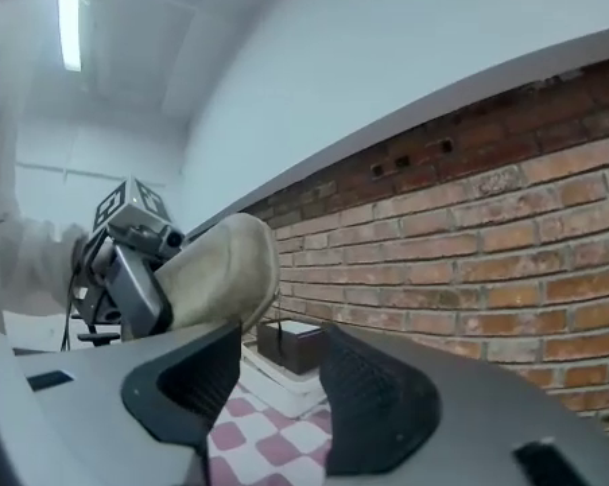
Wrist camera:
**Question:** what depth is the point at (x=127, y=151) at
**Answer:** 72.8 inches

**Question:** Estimate the camera's range to the point at (x=371, y=174).
**Answer:** 22.4 inches

**Question:** From the camera's viewpoint, is the point at (x=225, y=156) closer in than the point at (x=287, y=100)? Yes or no?
**Answer:** No

**Question:** How far back from the lens is the point at (x=259, y=58)?
**Answer:** 34.4 inches

**Question:** dist the point at (x=225, y=156) to the point at (x=259, y=58)?
**Answer:** 24.4 inches

**Question:** Camera-wise, the point at (x=225, y=170) or the point at (x=355, y=237), which is closer?
**Answer:** The point at (x=355, y=237)

**Question:** What is the Euclidean distance between the point at (x=225, y=170) and the point at (x=287, y=100)?
**Answer:** 22.5 inches

